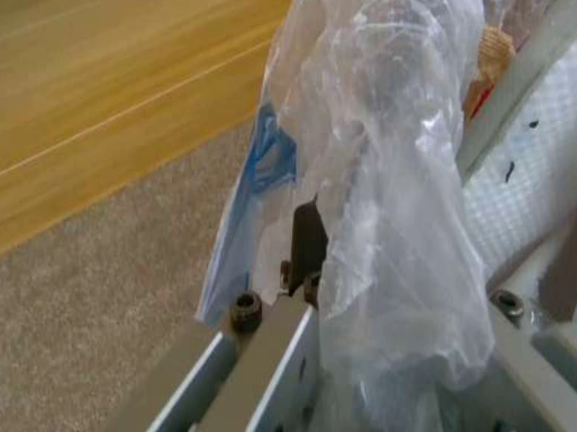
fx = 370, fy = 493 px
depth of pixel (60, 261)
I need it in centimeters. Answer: 40.5 cm or so.
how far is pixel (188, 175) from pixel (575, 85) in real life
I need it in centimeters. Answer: Estimated: 39.7 cm.
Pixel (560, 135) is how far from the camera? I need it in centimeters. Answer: Close to 11.0 cm.
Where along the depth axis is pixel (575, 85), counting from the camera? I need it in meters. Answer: Roughly 0.102 m from the viewpoint.
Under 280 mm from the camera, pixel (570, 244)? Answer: yes
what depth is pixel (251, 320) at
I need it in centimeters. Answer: I'd say 9.8 cm.
